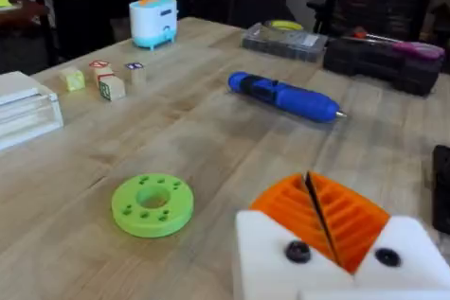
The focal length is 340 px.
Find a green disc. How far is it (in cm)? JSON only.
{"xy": [153, 199], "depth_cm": 40.0}
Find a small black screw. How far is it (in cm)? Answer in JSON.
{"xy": [297, 253], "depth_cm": 11.1}
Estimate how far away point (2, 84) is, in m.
0.494
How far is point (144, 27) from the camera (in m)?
0.758
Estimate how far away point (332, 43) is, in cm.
75.9
